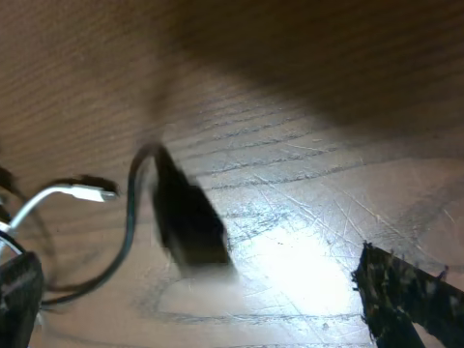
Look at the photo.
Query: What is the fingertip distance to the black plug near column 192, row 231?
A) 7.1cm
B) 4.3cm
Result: A
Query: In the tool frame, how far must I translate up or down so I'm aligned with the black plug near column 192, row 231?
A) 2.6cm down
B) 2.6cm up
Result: A
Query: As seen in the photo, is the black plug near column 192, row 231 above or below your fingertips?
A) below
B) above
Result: B
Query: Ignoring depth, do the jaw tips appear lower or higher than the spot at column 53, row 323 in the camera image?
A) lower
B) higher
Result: B
